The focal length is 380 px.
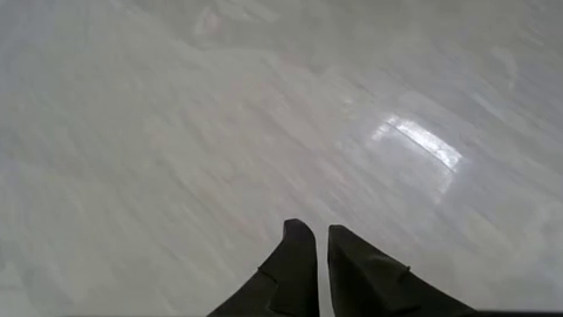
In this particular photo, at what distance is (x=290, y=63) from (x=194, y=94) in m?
0.055

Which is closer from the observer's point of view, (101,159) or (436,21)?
(436,21)

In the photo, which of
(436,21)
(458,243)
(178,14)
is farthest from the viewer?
(178,14)

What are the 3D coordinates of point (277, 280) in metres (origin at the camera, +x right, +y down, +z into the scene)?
(-0.001, 0.023, 0.070)

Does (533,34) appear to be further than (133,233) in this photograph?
No

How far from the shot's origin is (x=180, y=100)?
207 mm

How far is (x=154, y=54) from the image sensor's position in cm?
22.1

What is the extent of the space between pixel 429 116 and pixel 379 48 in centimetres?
4.1

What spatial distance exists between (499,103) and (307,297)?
13.5 cm

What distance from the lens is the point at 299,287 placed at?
0.220 feet

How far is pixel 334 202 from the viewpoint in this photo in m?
0.168

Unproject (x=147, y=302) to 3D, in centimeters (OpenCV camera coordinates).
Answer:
(-6.6, 7.1, 18.4)

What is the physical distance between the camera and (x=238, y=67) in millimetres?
201

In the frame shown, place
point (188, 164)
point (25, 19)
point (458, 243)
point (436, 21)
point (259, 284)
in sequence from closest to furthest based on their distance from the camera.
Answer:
point (259, 284) < point (458, 243) < point (436, 21) < point (188, 164) < point (25, 19)

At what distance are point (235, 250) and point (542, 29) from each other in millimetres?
165

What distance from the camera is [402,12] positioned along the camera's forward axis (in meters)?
0.180

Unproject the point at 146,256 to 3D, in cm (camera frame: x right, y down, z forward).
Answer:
(-6.9, 5.0, 19.0)

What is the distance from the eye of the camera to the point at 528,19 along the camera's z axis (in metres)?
0.162

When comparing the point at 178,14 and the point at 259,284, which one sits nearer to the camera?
the point at 259,284

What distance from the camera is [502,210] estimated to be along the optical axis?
0.480 ft

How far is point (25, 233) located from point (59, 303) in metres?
0.050

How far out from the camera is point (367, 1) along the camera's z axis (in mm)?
187

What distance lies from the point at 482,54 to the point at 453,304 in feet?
0.450
